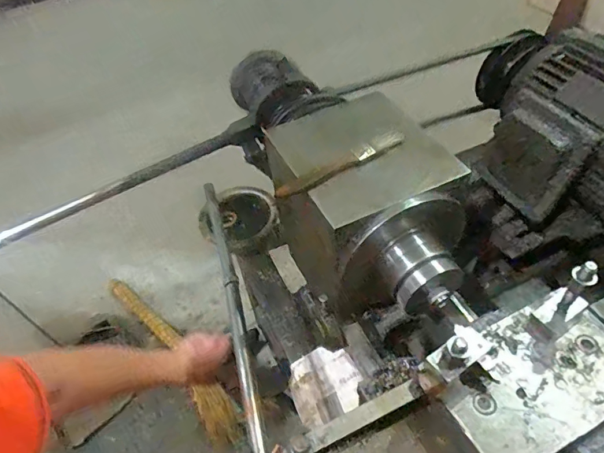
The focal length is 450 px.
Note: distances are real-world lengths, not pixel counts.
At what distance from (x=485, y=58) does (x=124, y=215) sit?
4.745 ft

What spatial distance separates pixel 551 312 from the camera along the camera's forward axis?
42.4cm

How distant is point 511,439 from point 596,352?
0.12 metres

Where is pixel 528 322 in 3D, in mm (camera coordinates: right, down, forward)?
(221, 94, 439)

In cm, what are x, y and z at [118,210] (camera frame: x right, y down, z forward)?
(-70.4, -6.1, 172.0)

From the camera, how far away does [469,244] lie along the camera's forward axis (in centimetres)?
71.5

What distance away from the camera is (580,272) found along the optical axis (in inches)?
15.31

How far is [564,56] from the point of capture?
60.9 cm

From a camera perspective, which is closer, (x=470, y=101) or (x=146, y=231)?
(x=470, y=101)

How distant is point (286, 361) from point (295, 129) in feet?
1.18

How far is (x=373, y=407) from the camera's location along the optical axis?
41.6 cm

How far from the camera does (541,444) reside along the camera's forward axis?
366 mm

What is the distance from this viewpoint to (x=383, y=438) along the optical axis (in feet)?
1.37

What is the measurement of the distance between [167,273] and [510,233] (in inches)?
52.14

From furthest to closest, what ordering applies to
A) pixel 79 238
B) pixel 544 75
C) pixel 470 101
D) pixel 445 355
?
pixel 79 238, pixel 470 101, pixel 544 75, pixel 445 355

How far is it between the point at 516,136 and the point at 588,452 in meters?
0.39

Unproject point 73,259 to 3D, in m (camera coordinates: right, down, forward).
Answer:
(-0.925, 0.132, 1.819)

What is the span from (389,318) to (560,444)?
23.4 centimetres

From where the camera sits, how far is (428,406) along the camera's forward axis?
428mm

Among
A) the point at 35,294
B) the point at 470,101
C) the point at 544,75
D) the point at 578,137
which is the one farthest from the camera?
the point at 35,294

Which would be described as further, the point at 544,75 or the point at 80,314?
the point at 80,314

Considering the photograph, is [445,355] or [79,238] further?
[79,238]

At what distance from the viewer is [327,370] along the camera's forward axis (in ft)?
2.01
